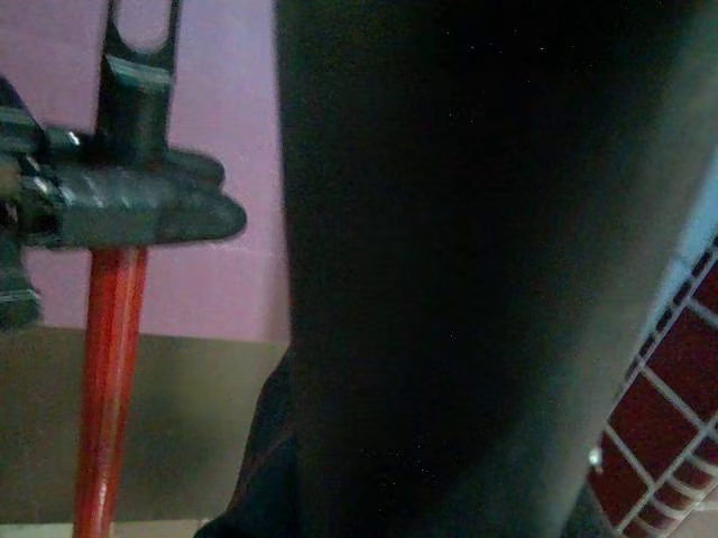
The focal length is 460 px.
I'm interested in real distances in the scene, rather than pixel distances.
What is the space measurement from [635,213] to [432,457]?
3.9 centimetres

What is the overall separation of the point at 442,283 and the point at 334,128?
0.024 meters

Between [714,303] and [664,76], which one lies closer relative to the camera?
[664,76]

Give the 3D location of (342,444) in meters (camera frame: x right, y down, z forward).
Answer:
(-0.002, 0.024, 0.061)

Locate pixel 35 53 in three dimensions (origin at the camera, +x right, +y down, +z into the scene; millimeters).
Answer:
(-260, -169, 370)

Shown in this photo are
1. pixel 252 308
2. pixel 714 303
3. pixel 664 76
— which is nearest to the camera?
pixel 664 76

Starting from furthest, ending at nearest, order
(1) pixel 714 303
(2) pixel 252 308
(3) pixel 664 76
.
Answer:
(2) pixel 252 308
(1) pixel 714 303
(3) pixel 664 76

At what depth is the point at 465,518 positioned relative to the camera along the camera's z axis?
6.1 centimetres

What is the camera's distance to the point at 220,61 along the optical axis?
38.6 cm

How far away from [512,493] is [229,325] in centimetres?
48.8

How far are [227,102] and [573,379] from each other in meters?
0.403

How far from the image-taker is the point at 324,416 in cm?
6.3

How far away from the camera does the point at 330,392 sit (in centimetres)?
6.1

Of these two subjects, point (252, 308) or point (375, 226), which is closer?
point (375, 226)

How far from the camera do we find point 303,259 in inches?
2.46

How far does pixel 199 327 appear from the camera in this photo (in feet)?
1.690

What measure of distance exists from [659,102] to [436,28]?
26 mm

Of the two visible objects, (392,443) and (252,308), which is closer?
(392,443)

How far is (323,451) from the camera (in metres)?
0.063

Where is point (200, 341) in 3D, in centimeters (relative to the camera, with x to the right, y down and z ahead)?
(-18.2, 9.1, 52.9)

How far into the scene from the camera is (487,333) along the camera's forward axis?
0.056m

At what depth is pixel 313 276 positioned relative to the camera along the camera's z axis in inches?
2.42
